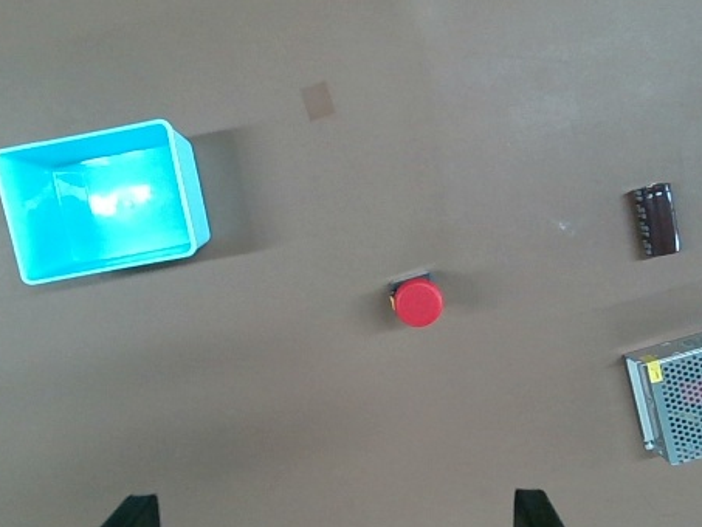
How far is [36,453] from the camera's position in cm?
58.3

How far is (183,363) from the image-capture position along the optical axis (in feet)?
1.861

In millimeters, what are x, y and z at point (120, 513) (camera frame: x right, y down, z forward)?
(-53, 58, 139)

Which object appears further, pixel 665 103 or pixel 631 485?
pixel 631 485

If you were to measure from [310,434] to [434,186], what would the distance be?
25.9 cm

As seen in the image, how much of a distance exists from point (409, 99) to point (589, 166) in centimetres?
17.2

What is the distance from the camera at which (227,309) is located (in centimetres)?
56.0

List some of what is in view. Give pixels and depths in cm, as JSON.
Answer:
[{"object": "red button", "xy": [417, 301], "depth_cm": 47.6}]

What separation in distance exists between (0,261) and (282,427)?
30.2 centimetres

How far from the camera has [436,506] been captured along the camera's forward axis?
570 mm

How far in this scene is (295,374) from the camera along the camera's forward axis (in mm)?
563

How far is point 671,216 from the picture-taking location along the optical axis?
51.5cm

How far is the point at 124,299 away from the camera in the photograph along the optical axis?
1.850ft

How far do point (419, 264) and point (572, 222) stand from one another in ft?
0.474

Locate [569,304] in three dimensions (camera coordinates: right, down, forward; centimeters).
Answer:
(20.2, 3.8, 54.5)

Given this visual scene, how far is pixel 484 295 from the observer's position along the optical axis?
54.8 centimetres
